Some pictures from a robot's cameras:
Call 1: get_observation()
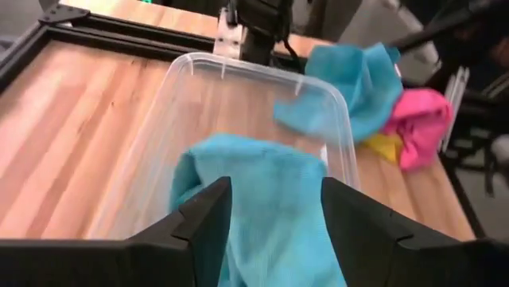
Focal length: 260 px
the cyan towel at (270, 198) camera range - 23 centimetres
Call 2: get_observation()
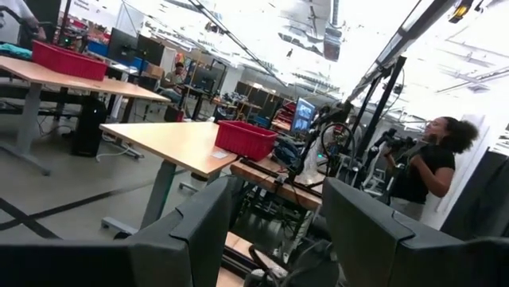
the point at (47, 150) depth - 278 centimetres
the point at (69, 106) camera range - 327 centimetres
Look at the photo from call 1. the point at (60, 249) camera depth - 3 centimetres
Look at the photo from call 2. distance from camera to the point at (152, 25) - 521 centimetres
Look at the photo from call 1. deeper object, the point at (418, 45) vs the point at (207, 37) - the point at (207, 37)
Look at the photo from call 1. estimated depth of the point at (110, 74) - 43 centimetres
